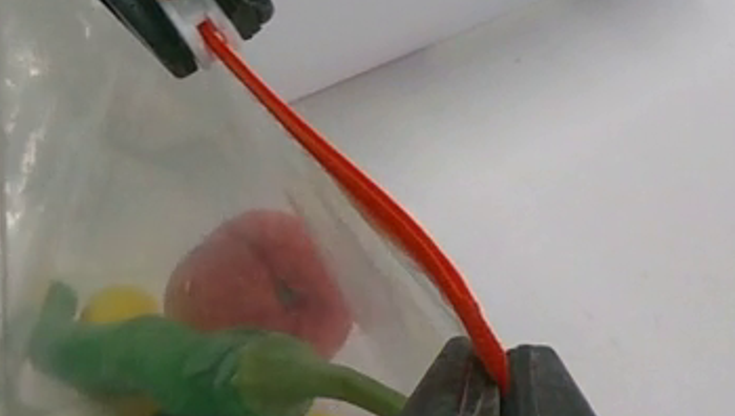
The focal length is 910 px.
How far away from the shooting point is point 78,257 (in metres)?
0.448

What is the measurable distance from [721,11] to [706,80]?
8.3cm

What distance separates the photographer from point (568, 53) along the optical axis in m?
0.575

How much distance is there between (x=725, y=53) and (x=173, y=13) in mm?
496

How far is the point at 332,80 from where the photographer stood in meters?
0.526

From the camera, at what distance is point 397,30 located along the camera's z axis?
1.723 ft

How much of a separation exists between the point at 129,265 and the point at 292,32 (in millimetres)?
137

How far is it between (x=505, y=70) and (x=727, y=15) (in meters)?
0.185

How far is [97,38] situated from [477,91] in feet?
0.702

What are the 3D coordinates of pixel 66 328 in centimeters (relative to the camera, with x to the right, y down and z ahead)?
(-12.9, 5.3, 41.9)

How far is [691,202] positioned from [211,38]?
0.378 meters

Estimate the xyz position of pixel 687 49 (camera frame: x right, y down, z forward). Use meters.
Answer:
(0.215, -0.107, 0.588)

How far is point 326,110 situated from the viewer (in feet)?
1.725

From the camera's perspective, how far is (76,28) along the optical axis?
538 mm

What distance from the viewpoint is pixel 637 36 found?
1.942 ft

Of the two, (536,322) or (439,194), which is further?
(439,194)

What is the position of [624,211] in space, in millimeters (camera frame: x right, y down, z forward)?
(142, 2, 486)

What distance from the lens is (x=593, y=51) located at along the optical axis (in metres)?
0.579

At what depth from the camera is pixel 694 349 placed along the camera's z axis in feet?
1.392
